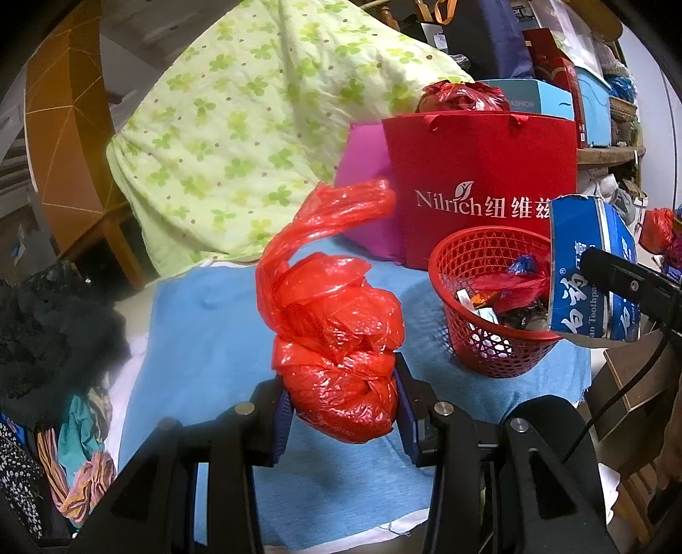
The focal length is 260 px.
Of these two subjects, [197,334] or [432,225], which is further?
[197,334]

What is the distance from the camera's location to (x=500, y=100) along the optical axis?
0.382 metres

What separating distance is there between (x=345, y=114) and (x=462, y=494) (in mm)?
943

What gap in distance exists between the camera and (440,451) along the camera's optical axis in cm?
6.1

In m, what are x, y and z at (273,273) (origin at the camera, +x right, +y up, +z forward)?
(-0.023, 0.006, 0.088)

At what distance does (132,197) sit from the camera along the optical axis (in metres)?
0.836

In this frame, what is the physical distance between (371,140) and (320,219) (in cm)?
61.9

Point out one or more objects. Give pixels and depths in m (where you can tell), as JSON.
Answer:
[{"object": "red Nilrich paper bag", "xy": [481, 187], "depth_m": 0.337}, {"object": "basket", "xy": [494, 341]}, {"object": "box", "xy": [568, 241]}, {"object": "green flowered quilt", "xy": [264, 127], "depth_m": 0.905}, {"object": "blue towel", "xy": [204, 341], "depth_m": 0.565}, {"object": "crumpled red plastic bag", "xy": [336, 336], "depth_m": 0.083}]

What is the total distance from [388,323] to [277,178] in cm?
106.1

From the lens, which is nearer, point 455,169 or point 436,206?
point 455,169

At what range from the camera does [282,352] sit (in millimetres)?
87

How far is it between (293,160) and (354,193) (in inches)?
41.02

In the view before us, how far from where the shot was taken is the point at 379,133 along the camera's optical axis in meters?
0.577

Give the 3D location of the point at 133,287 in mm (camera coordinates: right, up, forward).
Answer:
(-911, 17, 887)

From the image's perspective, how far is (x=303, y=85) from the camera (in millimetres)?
709

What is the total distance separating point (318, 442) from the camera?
0.304 m

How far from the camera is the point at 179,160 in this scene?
855mm

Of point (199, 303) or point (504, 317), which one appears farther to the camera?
point (199, 303)
